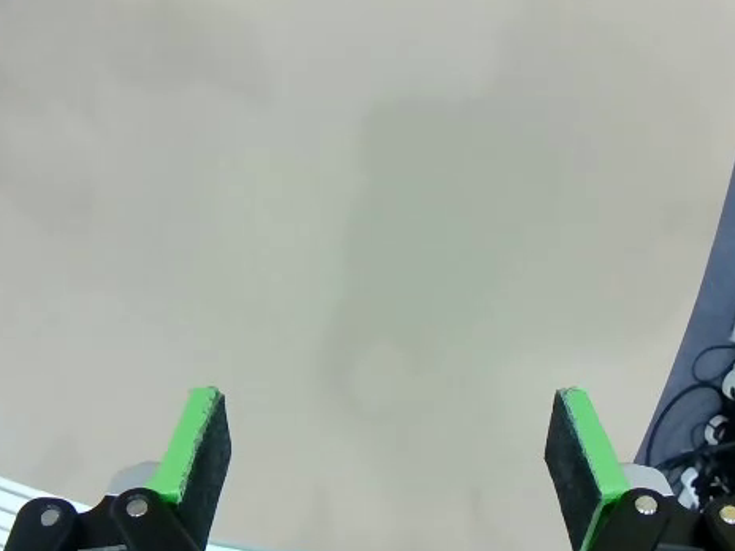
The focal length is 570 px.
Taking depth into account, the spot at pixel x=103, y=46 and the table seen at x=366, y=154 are 16.0 cm apart.
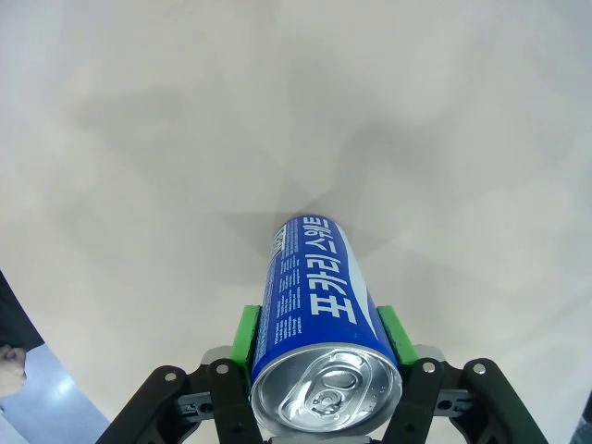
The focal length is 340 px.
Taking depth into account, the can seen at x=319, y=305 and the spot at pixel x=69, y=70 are 22.8 cm apart.
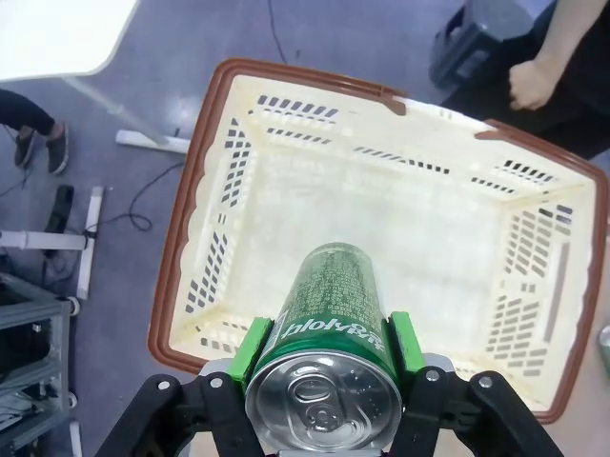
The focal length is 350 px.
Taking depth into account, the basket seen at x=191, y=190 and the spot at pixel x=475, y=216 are 37.6 cm apart.
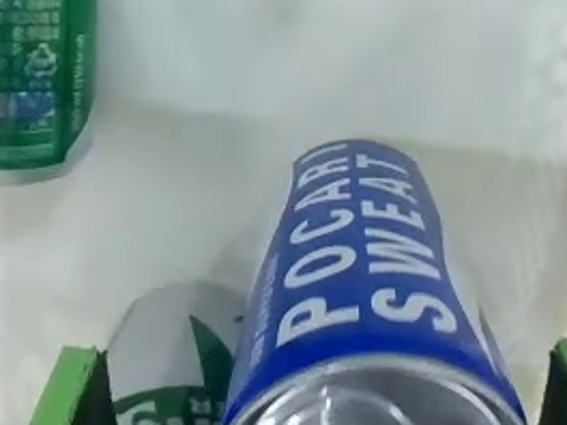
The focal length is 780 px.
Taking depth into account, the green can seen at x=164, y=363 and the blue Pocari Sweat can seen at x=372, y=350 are 10.0 cm apart.
